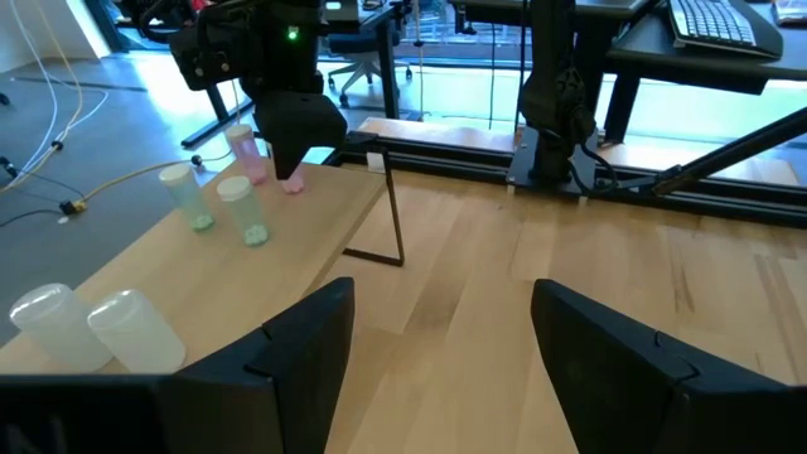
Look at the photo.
Relative to the camera, the small bottle at pixel <236, 194> sits at a depth of 33.4 cm.
The longest measurement of the white bottle at pixel <48, 313> is around 6.7 cm.
